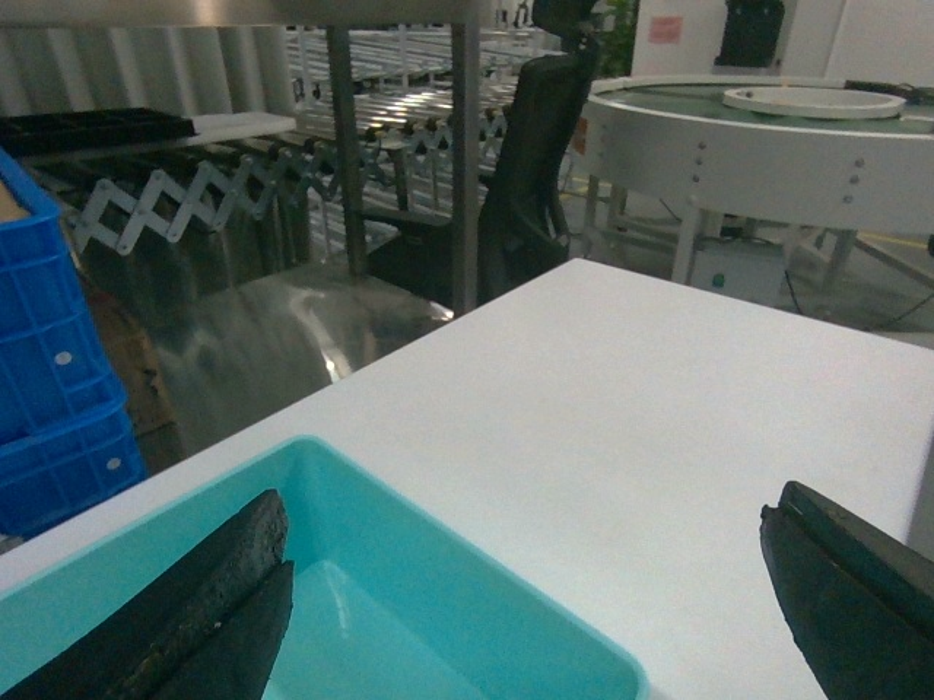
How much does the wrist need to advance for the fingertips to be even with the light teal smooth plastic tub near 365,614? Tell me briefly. Roughly 6.3 in ahead of the tips.
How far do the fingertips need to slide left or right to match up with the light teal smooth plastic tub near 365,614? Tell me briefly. 3.1 in left, approximately.
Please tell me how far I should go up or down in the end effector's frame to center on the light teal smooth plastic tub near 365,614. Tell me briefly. Moving 9.7 in down aligns it.
